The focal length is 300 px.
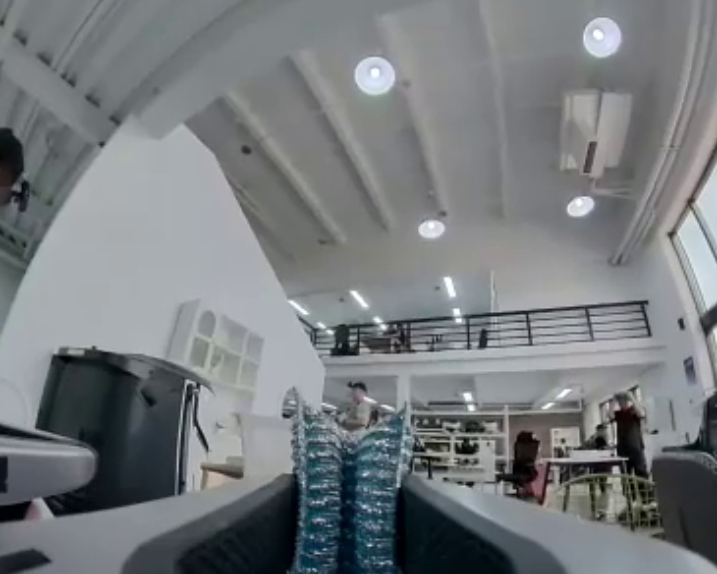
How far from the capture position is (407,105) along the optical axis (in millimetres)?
3657

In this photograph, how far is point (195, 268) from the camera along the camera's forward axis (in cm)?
238.7

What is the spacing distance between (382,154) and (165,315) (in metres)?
3.652

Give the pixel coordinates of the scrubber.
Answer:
(350, 514)

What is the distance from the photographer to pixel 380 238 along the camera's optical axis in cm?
568.8

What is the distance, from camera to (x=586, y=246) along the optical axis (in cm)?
433.0

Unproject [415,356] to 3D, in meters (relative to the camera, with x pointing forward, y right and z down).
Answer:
(4.846, 0.966, 1.160)

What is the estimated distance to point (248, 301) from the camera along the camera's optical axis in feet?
10.003

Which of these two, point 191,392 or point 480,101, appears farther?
point 480,101

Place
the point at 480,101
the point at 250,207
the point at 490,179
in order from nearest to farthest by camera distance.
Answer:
the point at 480,101, the point at 490,179, the point at 250,207

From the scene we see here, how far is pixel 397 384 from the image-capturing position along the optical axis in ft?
16.143

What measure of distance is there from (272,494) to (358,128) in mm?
4563

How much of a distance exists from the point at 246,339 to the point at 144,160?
6.084 ft

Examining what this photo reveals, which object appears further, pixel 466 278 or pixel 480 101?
pixel 466 278

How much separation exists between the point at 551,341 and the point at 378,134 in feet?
13.154

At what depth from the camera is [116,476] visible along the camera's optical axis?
68.2cm

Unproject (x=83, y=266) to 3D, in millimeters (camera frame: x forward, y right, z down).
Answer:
(1156, -1334, -152)

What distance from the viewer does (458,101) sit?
11.387 ft
